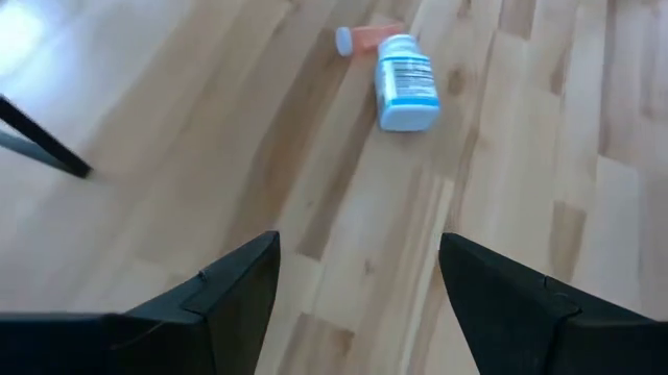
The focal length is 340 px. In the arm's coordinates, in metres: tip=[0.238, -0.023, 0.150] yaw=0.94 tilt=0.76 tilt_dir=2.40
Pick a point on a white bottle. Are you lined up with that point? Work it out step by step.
White bottle: at (407, 95)
Where the gripper would land if lowered vertically: (328, 298)
Offset right in the picture ≈ 0.063 m
Offset up in the picture ≈ 0.161 m
Picture right, in the arm's axes = (cos(yaw), sin(yaw)) = (cos(0.94), sin(0.94)) = (0.590, 0.808)
Picture up, in the arm's axes = (-sin(yaw), cos(yaw)) = (-0.808, 0.590)
Move = offset right × picture right + offset up × picture up = 0.063 × (0.590, 0.808) + 0.161 × (-0.808, 0.590) = (-0.093, 0.146) m
New position = tip + move = (0.238, -0.023) + (-0.093, 0.146) = (0.145, 0.123) m
Distance to move = √((-0.093)² + 0.146²) = 0.173 m
Lined up (within 0.02 m)? 0.173 ≥ 0.02, so no
